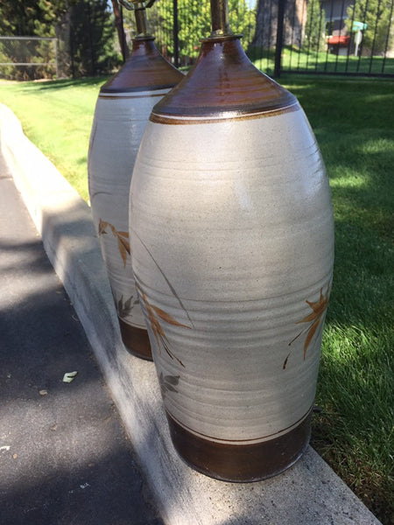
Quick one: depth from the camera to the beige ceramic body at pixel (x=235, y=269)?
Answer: That's 33.9 inches.
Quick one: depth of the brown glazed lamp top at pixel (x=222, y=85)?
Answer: That's 34.3 inches.
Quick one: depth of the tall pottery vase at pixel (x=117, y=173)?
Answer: That's 44.0 inches.
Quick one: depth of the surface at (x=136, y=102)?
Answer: That's 43.2 inches.
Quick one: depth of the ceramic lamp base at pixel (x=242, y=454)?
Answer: That's 39.3 inches.
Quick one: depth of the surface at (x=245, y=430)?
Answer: That's 38.5 inches.
